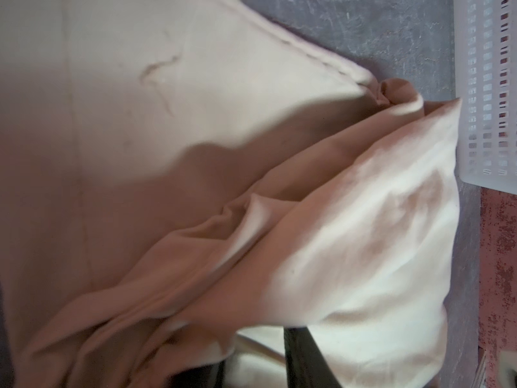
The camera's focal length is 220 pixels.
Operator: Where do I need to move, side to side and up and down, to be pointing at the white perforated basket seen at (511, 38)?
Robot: right: 0.274 metres, up: 0.121 metres
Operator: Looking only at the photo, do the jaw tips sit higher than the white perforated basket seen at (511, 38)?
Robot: no
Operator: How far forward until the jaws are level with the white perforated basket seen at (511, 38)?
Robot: 0.209 metres
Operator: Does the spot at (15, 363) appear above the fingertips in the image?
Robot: no
